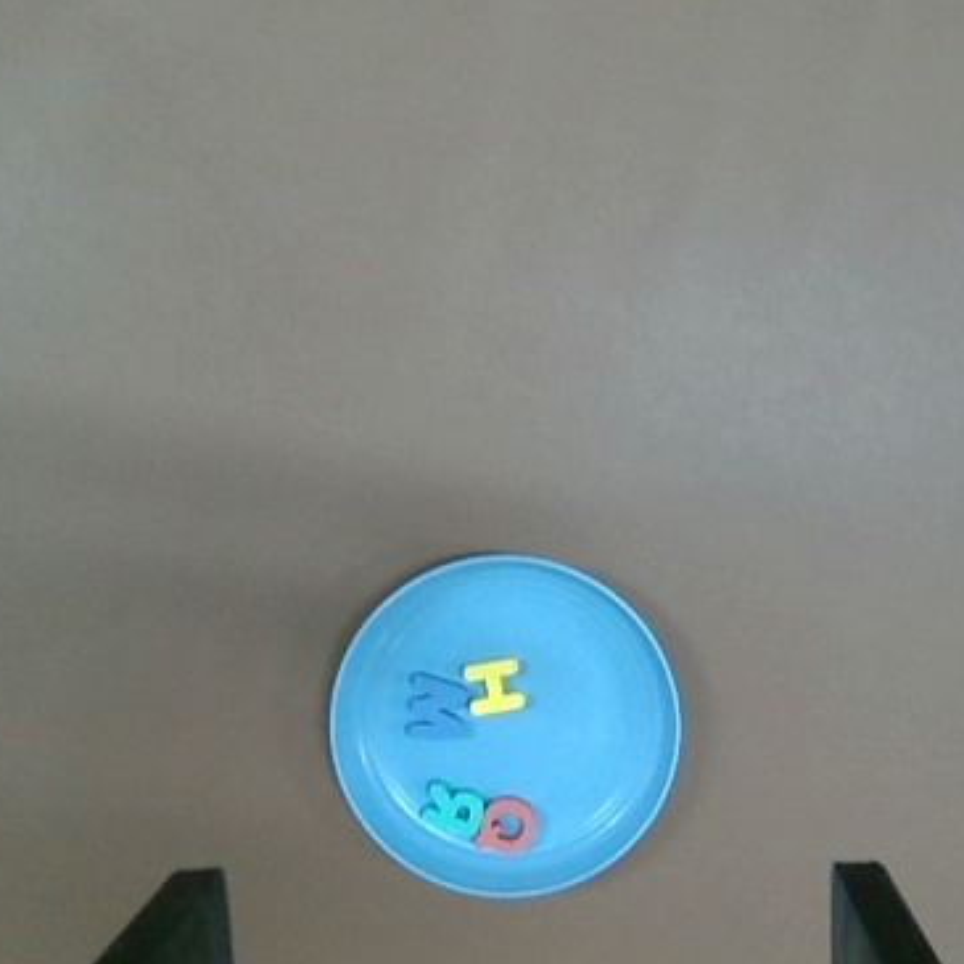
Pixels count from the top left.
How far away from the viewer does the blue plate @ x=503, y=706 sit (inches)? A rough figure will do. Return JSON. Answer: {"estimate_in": 23}
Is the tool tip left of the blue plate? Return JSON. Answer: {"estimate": false}
